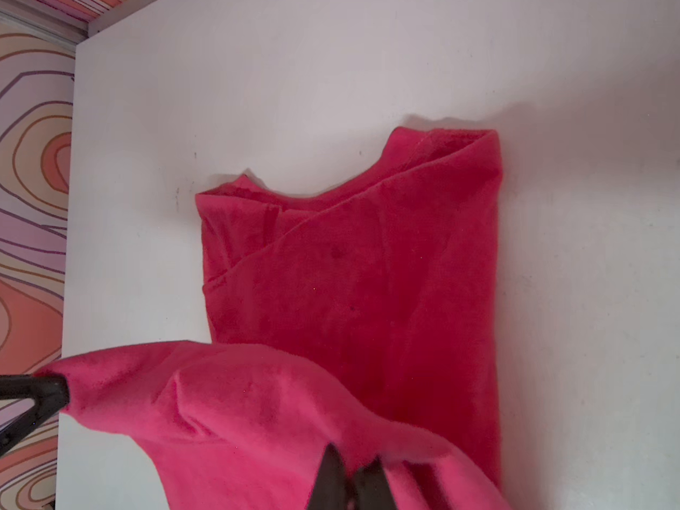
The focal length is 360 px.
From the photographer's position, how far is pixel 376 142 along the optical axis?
23.2cm

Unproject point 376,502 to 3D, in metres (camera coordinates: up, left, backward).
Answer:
(-0.045, -0.007, -0.071)

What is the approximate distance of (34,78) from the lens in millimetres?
559

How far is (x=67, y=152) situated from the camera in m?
0.604

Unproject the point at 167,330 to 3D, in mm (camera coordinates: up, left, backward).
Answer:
(-74, 179, -383)

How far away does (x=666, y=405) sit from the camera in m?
0.147

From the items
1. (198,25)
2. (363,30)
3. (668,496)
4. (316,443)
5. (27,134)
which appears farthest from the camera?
(27,134)

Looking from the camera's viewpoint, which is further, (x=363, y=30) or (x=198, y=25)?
(x=198, y=25)

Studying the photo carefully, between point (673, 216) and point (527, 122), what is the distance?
72 millimetres

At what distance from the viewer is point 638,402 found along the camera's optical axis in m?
0.153

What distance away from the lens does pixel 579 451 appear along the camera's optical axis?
165 millimetres

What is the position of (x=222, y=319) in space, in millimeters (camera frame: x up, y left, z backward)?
(-52, 102, -317)

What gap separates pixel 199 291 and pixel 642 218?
333 mm

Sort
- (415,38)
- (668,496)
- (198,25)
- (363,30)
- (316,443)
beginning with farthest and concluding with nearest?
(198,25), (363,30), (415,38), (668,496), (316,443)

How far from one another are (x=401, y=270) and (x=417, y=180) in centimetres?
4.9

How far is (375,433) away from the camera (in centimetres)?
9.4

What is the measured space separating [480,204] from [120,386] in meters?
0.215

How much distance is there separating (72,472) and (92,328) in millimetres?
217

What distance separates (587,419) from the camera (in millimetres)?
164

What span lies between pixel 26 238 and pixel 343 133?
59.2cm

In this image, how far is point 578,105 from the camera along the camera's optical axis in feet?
0.545

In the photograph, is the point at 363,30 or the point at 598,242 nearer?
the point at 598,242

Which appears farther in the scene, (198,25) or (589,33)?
(198,25)
